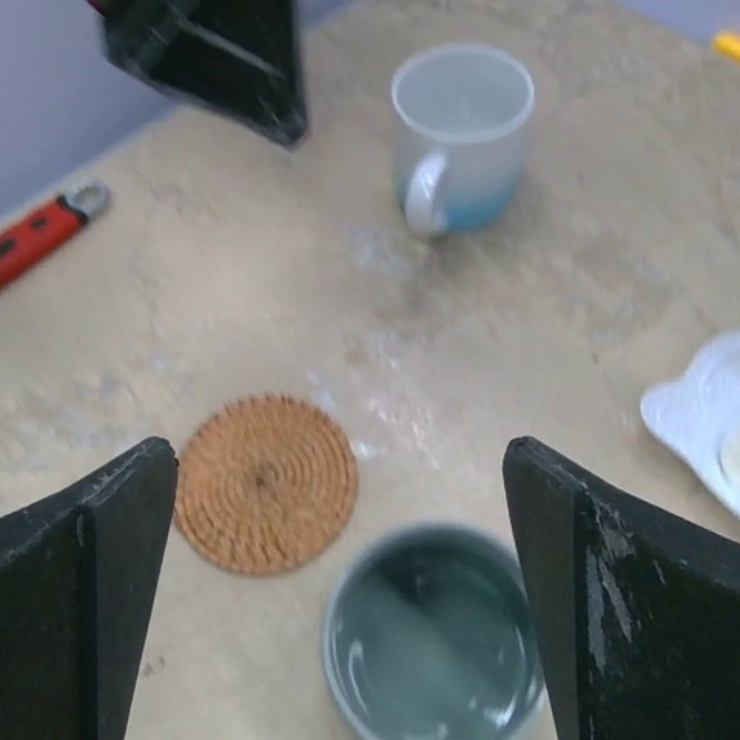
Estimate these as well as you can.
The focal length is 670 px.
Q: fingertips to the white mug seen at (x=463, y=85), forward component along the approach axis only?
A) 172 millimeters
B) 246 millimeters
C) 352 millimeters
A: C
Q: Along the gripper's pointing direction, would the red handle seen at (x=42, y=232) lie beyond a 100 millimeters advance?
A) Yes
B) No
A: A
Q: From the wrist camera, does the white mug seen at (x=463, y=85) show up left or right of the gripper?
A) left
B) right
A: B
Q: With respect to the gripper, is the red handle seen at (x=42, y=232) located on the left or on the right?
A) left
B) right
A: A
